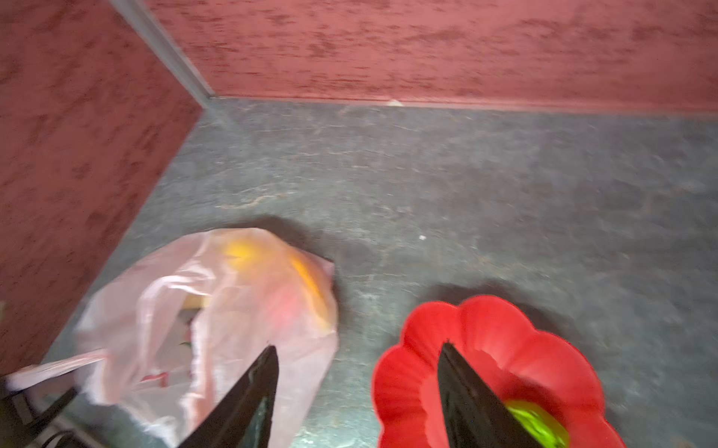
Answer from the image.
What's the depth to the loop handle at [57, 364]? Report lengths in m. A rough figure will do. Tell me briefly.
From the lens, the loop handle at [57, 364] is about 0.24 metres away.
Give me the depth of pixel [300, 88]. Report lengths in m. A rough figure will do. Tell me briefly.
Along the camera's viewing axis, pixel [300, 88] is 0.65 metres out.
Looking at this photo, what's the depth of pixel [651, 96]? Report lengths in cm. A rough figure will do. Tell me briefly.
From the lens, pixel [651, 96] is about 43 centimetres away.
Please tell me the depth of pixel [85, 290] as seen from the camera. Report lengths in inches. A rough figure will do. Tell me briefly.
Relative to the camera, pixel [85, 290] sits at a depth of 23 inches.
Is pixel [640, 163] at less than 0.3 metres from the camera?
No.
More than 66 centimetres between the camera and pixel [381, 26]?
No.
